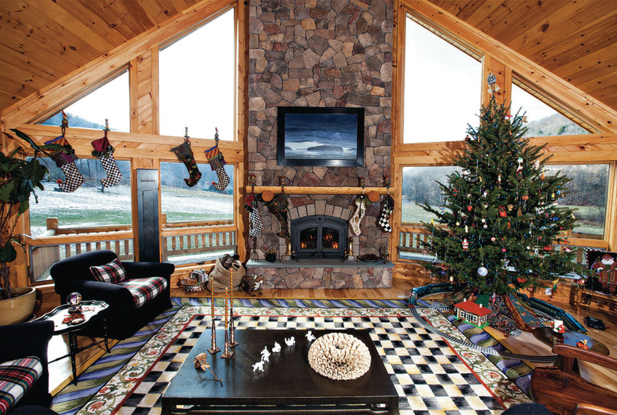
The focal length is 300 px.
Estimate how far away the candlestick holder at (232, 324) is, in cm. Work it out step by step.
Endpoints: (230, 302), (235, 346)
Actual size ≈ 34.9 cm
Apparent size = √((235 - 230)² + (346 - 302)²) = 44 px
Distance = focal length × actual size / apparent size = 300 × 34.9 / 44 = 238.0 cm
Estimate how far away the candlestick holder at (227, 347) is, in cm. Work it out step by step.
Endpoints: (228, 329), (224, 358)
Actual size ≈ 21.6 cm
Apparent size = √((228 - 224)² + (358 - 329)²) = 29 px
Distance = focal length × actual size / apparent size = 300 × 21.6 / 29 = 223.4 cm
